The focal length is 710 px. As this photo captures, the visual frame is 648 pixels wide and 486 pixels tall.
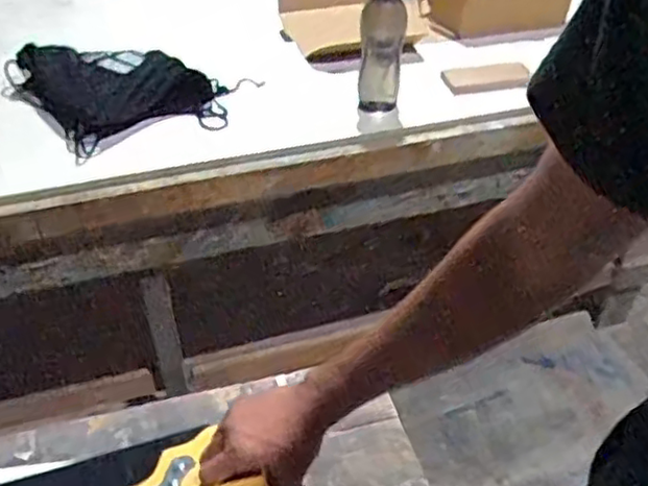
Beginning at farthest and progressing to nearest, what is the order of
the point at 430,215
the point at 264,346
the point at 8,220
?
the point at 264,346
the point at 430,215
the point at 8,220

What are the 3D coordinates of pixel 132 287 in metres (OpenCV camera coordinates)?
(-0.368, 0.085, 1.339)

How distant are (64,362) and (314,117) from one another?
0.802 m

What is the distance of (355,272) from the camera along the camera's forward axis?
4.972 feet

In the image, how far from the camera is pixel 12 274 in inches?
47.16

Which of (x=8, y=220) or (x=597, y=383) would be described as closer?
(x=8, y=220)

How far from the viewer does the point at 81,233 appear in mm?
1153

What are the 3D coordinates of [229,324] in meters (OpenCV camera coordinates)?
(-0.205, 0.177, 1.515)

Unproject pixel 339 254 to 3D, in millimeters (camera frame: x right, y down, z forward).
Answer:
(32, 25, 1456)

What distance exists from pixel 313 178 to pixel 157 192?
0.277m

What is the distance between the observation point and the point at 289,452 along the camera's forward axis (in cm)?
63.9

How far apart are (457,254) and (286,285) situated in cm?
97.2

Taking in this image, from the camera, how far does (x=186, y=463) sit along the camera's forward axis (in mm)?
667

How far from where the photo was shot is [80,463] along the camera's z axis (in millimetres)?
697

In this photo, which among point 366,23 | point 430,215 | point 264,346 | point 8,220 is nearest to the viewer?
point 8,220

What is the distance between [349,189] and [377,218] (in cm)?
12.4

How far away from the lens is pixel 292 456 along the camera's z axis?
0.642 metres

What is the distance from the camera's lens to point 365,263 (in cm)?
150.4

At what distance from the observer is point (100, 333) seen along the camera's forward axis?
55.50 inches

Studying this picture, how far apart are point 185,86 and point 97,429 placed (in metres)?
0.751

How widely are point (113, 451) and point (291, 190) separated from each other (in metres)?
0.636

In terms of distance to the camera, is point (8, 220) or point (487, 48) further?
point (487, 48)

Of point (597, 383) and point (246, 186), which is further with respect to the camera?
point (597, 383)
